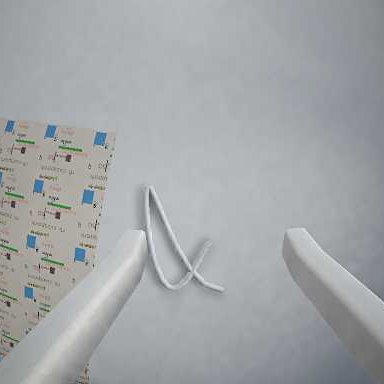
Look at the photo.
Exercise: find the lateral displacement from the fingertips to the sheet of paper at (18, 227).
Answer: Roughly 0.174 m left for the sheet of paper at (18, 227).
